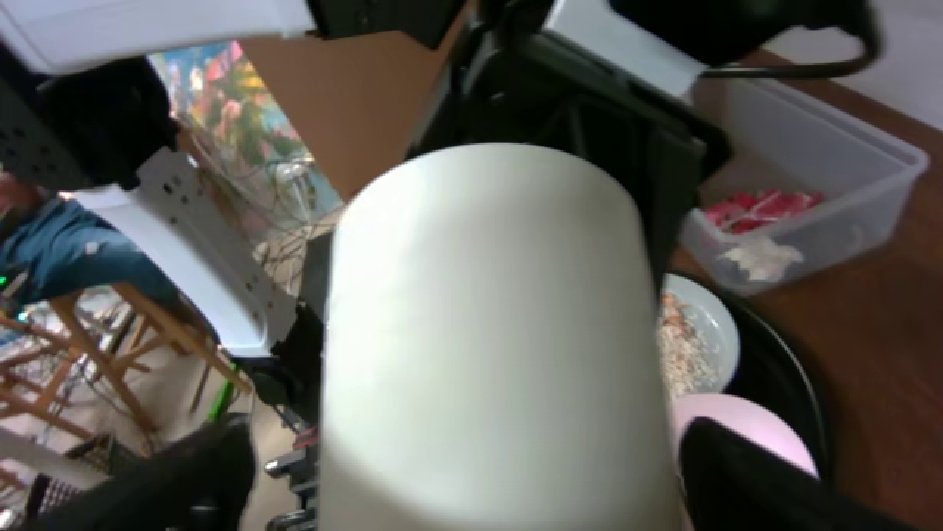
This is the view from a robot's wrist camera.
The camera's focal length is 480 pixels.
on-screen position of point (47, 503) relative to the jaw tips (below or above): below
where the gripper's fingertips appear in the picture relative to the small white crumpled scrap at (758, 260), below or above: below
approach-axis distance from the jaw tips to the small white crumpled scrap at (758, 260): 33.8 cm
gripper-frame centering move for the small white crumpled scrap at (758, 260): 27.0 cm right; 11.0 cm down
